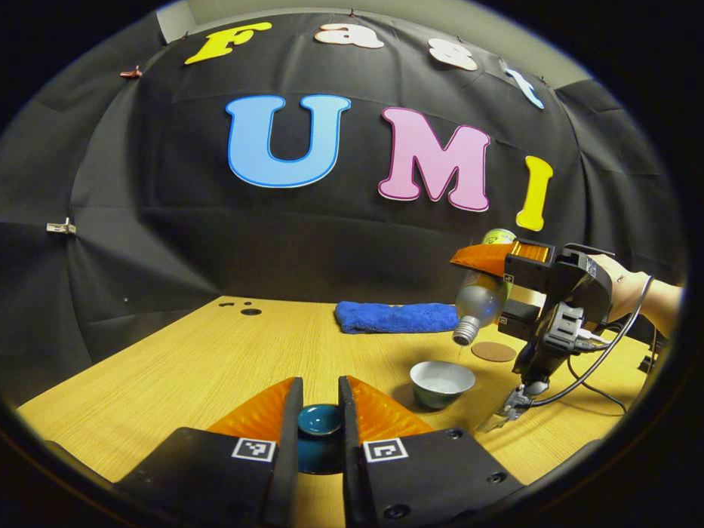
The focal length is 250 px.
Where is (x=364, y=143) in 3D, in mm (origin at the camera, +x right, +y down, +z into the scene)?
(42, -361, 569)

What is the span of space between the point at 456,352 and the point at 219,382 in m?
0.403

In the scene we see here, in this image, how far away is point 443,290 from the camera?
71.8 centimetres

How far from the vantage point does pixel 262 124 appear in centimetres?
49.9

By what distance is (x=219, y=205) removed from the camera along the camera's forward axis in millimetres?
546

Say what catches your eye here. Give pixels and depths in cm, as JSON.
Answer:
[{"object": "open teacup", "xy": [441, 382], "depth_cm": 24.8}, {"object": "round brown coaster", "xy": [493, 351], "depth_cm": 38.6}, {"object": "wooden counter", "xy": [179, 370], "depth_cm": 23.5}, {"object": "folded blue cloth", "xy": [396, 317], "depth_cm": 53.7}]

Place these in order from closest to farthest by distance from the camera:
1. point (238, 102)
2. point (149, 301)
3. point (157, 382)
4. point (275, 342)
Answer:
point (157, 382) → point (275, 342) → point (238, 102) → point (149, 301)

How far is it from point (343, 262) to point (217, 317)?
1.186ft

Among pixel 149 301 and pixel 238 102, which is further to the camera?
pixel 149 301

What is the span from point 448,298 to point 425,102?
70.4 cm

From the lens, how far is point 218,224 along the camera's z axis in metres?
0.561

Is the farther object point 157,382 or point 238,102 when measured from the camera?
point 238,102

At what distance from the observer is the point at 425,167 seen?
0.601 meters

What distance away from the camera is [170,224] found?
0.522 meters

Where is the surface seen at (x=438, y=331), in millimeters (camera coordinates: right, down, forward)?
(204, 173, 514)

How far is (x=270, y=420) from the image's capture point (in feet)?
0.243

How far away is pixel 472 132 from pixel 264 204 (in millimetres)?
695

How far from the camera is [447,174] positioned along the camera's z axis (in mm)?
614
